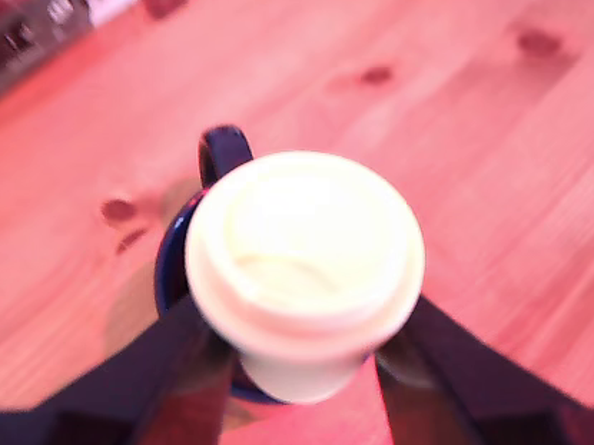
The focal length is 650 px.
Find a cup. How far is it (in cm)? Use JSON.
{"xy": [305, 249], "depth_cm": 9.6}
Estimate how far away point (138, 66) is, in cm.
36.6
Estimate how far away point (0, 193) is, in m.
0.324
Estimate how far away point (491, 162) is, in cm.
36.3
